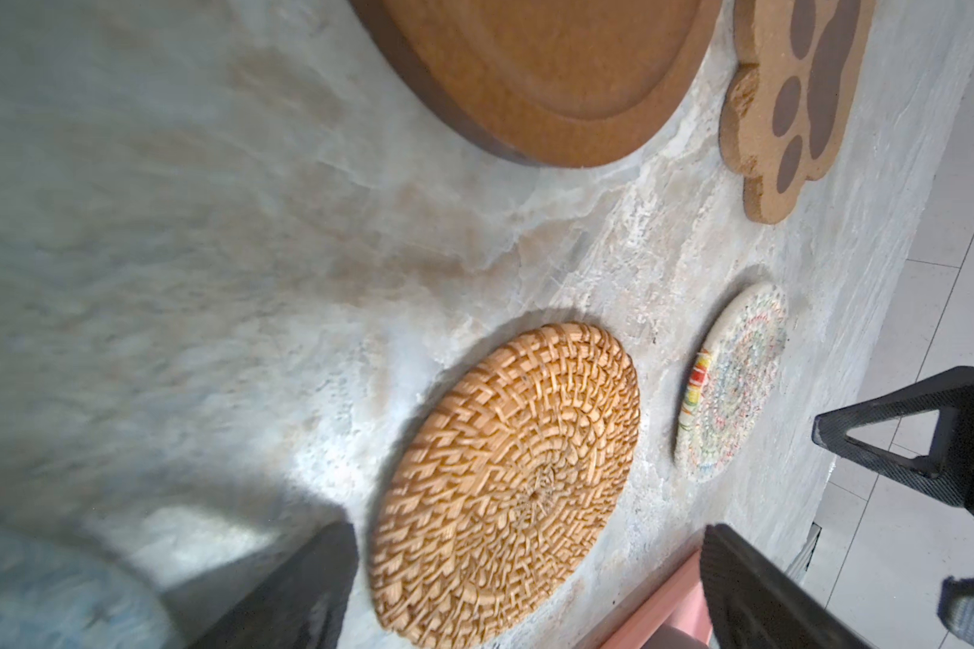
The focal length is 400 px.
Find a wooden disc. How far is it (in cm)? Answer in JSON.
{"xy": [544, 35], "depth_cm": 8.4}
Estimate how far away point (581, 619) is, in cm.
19.8
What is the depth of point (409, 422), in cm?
10.1
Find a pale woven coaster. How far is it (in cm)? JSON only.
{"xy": [731, 384], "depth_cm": 22.0}
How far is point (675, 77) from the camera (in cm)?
11.2
